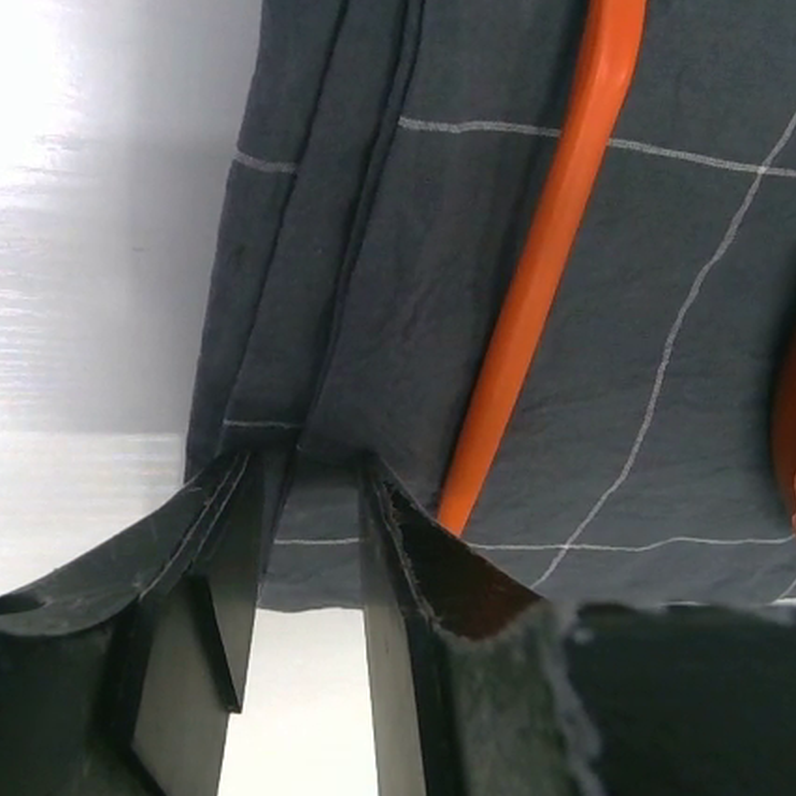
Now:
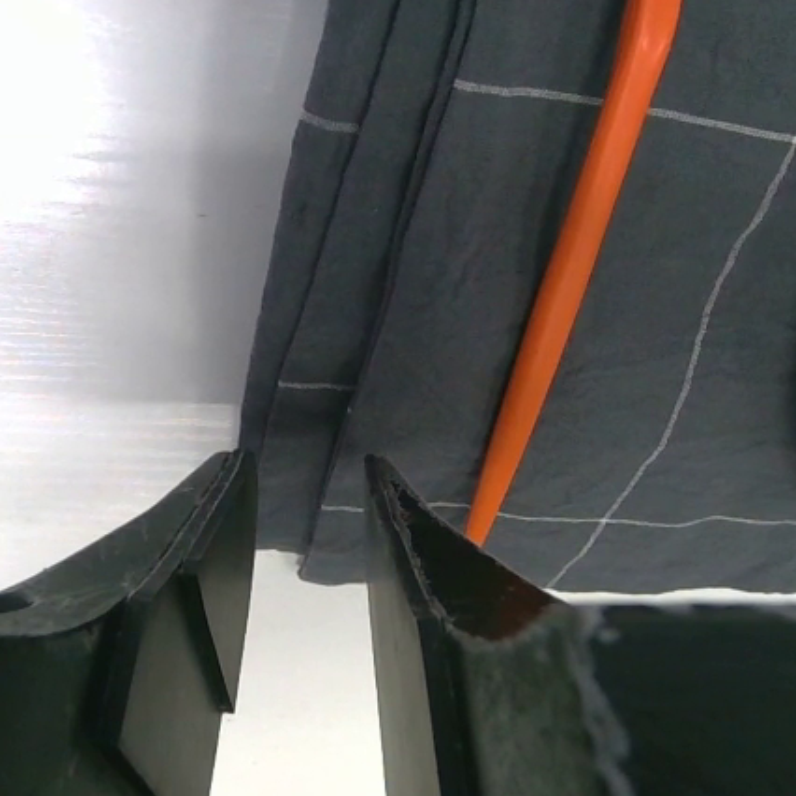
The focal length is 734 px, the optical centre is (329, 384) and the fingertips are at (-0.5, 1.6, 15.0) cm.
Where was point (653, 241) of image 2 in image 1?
[614, 274]
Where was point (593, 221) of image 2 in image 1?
[551, 256]
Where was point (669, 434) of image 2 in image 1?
[632, 463]
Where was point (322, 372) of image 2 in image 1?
[268, 411]
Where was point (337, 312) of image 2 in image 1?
[281, 354]
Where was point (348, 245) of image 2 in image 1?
[290, 288]
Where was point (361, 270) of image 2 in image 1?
[305, 311]
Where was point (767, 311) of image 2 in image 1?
[731, 340]
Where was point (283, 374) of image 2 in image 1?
[227, 412]
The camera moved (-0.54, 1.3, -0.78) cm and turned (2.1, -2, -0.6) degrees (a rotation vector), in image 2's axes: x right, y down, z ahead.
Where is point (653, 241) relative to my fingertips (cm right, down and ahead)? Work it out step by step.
Match in image 1: (614, 274)
Lens distortion: small
Without the rotation = (614, 274) rotated by (-2.1, 2, 0.6) degrees = (643, 303)
Shift in y = 303 - 241 = 62 px
Pixels from centre = 303 - 384 = -81 px
Depth = (focal length × move down - pixels from centre × move ahead) / shift = (734 × 1.3 - (-81) × (-0.78)) / 62 = (954.2 - 63.18) / 62 = 891.02 / 62 = 14.4 cm
Right of the camera = (x - centre x) × depth / focal length = (653 - 329) × 14.4 / 734 = 6.4 cm
Down from the camera = (y - centre y) × depth / focal length = (241 - 384) × 14.4 / 734 = -2.8 cm
Offset = (right, down, depth) - fingertips = (6.4, -2.8, 14.4) - (-0.5, 1.6, 15.0) = (6.9, -4.4, -0.6) cm
Between the fingers? no
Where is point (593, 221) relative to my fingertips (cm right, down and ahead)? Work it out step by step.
Match in image 1: (551, 256)
Lens distortion: small
Without the rotation = (551, 256) rotated by (-2.1, 2, 0.6) degrees = (579, 285)
Shift in y = 285 - 221 = 64 px
Pixels from centre = 285 - 384 = -99 px
Depth = (focal length × move down - pixels from centre × move ahead) / shift = (734 × 1.3 - (-99) × (-0.78)) / 64 = (954.2 - 77.22) / 64 = 876.98 / 64 = 13.7 cm
Right of the camera = (x - centre x) × depth / focal length = (593 - 329) × 13.7 / 734 = 4.9 cm
Down from the camera = (y - centre y) × depth / focal length = (221 - 384) × 13.7 / 734 = -3.0 cm
Offset = (right, down, depth) - fingertips = (4.9, -3.0, 13.7) - (-0.5, 1.6, 15.0) = (5.4, -4.6, -1.3) cm
Between the fingers? no
